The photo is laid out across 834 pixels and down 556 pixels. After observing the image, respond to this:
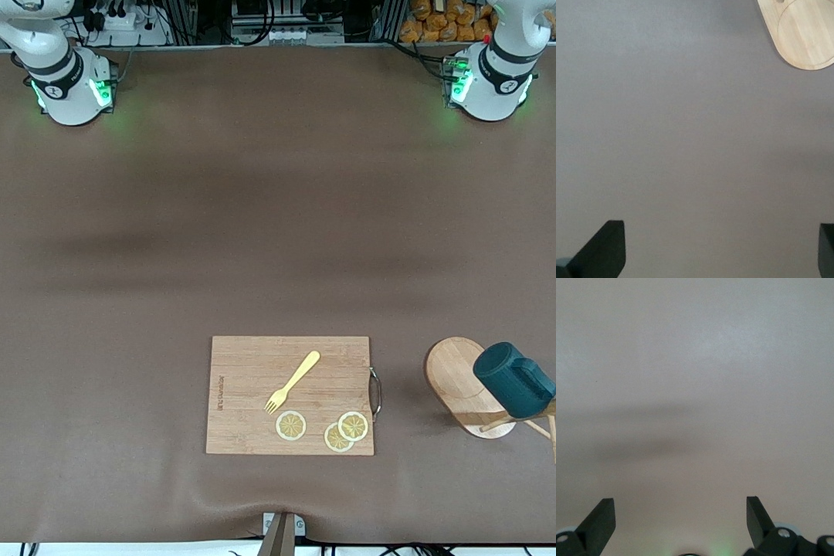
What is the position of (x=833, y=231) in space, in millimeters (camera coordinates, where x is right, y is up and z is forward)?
(59, -40, 136)

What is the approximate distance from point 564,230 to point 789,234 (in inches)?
17.78

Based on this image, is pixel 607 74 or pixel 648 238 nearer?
pixel 607 74

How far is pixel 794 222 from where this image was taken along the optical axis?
0.639 meters

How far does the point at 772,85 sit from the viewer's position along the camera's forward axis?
58.6cm

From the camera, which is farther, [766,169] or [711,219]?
[711,219]

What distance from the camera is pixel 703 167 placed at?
0.641 metres

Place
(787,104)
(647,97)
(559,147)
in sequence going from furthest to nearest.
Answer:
(559,147) → (647,97) → (787,104)

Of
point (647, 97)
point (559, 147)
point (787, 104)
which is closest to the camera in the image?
point (787, 104)

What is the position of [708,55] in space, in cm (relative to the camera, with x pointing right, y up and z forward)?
(2.5, 15.1, 59.2)

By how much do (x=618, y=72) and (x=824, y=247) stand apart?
55.2 cm

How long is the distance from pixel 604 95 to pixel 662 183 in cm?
19.8

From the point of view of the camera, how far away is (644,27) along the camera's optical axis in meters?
0.599

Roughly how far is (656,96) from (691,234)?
0.928 feet

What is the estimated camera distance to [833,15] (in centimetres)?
53.4

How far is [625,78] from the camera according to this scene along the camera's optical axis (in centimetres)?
62.6

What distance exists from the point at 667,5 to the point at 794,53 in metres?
0.241

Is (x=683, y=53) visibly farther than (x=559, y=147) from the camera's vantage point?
No

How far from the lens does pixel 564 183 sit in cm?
69.2

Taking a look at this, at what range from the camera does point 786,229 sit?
0.644 meters

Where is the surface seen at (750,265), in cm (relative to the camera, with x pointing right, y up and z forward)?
(11.3, -25.6, 67.4)

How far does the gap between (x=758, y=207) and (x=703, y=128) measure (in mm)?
187

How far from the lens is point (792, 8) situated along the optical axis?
54.2cm
